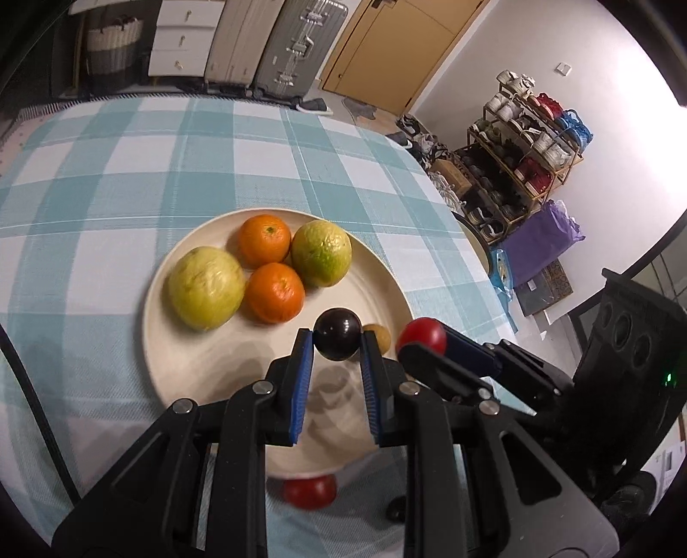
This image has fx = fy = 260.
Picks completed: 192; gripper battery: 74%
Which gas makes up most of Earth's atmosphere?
Nitrogen
I wonder if the surface at x=336, y=351 is further away from the camera than the surface at x=509, y=253. Reply YES or NO.
NO
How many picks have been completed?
192 picks have been completed.
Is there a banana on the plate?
No, there is no banana on the plate.
Checking: how far is the surface at x=466, y=163 from my camera right now, in cm? Answer in a sentence.
The range from the camera to the surface at x=466, y=163 is 165.7 cm.
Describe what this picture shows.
A black gripper holds a dark round fruit over a pale plate of fruit on a checked tablecloth, with a shoe rack and suitcases in the background.
Estimate the distance between the camera and the cream plate at x=172, y=356. Answer in cm. Answer in a sentence.
The z-distance from the camera to the cream plate at x=172, y=356 is 15.0 cm.
depth from camera for the dark plum at x=337, y=334
Answer in cm. Answer in a sentence.
The distance from the camera to the dark plum at x=337, y=334 is 12.3 cm.
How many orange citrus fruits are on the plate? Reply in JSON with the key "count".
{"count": 2}
